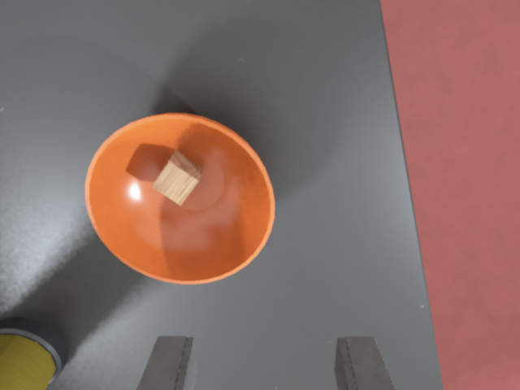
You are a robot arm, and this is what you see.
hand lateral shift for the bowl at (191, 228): left: 6.7cm
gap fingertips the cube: 23.4cm
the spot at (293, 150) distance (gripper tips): 25.5cm
